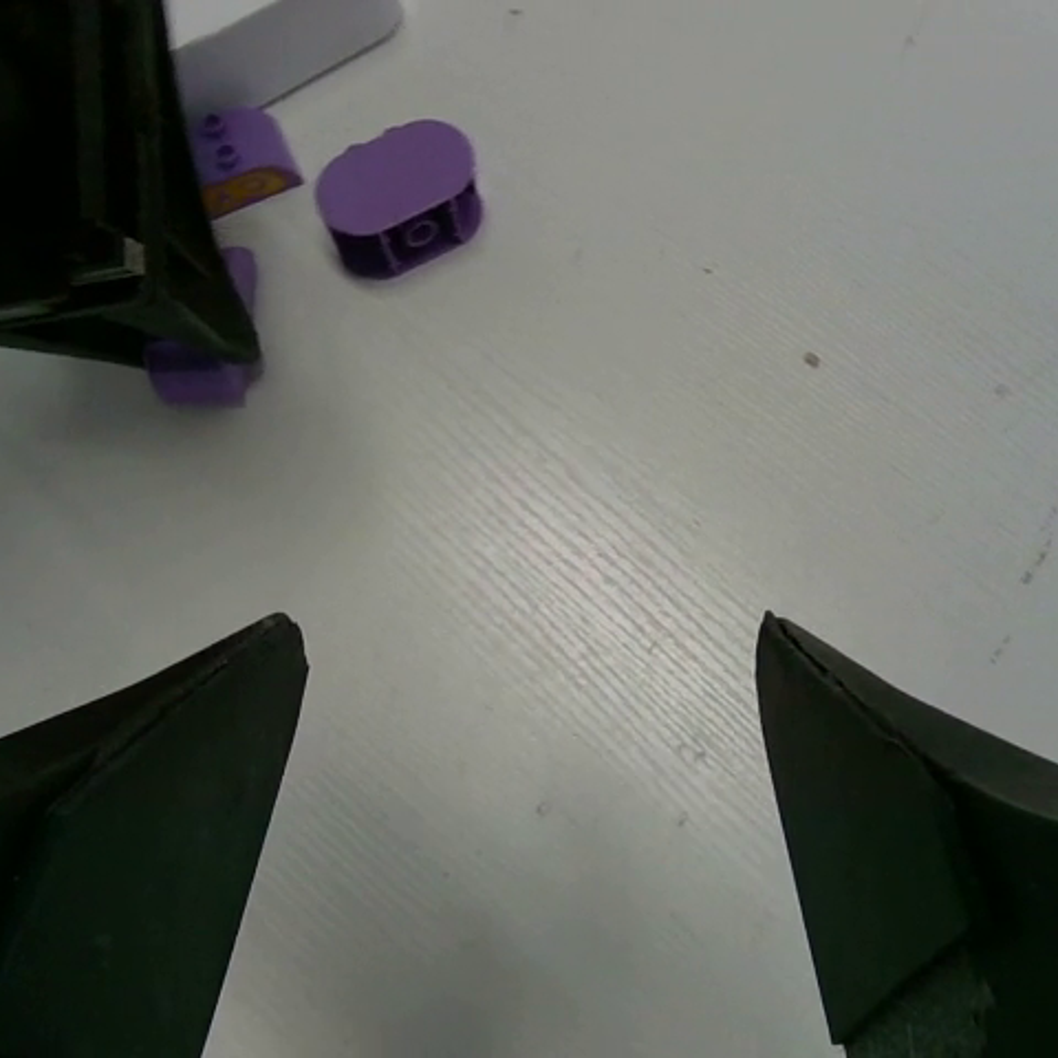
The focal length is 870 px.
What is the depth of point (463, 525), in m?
0.322
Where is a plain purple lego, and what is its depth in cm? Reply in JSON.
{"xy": [195, 380], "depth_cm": 31.9}
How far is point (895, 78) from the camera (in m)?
0.370
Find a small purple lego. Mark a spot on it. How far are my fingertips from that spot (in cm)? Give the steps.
Where the fingertips would meet: pixel (528, 638), depth ≈ 14.9 cm
Small purple lego: pixel (400, 203), depth ≈ 32.2 cm
Ahead = object depth − fingertip depth = 32.2 − 14.9 = 17.3 cm
Right of the fingertips ≈ -5.6 cm
Down from the fingertips ≈ -14.3 cm
Total distance = √(ahead² + right² + down²) = √(17.3² + (-5.6)² + (-14.3)²) = 23.1 cm
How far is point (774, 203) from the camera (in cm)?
35.5
